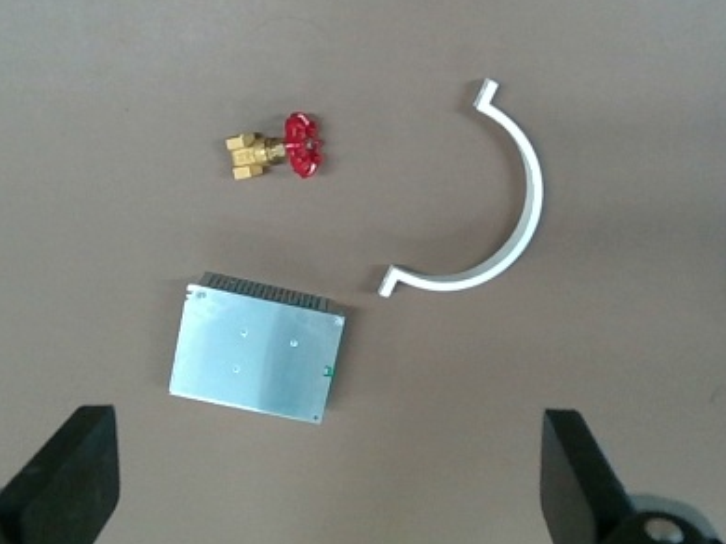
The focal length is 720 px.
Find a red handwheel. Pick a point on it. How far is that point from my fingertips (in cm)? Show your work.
Where the fingertips would meet: pixel (329, 448), depth ≈ 16.4 cm
Red handwheel: pixel (304, 148), depth ≈ 56.0 cm
Ahead = object depth - fingertip depth = 56.0 - 16.4 = 39.6 cm
Right of the fingertips ≈ -4.4 cm
Down from the fingertips ≈ -8.3 cm
Straight-line distance = √(ahead² + right² + down²) = √(39.6² + (-4.4)² + (-8.3)²) = 40.7 cm
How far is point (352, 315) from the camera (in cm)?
62.8
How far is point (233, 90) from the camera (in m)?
0.594
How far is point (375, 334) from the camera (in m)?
0.631
